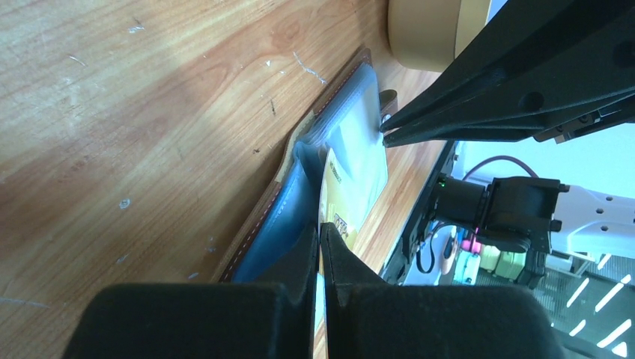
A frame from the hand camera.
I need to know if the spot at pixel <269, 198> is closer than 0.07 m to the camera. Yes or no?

no

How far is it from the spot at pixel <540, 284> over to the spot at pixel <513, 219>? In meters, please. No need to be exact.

4.23 m

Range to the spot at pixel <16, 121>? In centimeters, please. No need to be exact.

6 cm

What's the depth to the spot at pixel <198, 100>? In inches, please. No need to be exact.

4 in

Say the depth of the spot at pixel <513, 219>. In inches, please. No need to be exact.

14 in

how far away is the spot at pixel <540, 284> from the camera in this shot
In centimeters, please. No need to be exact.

372 cm

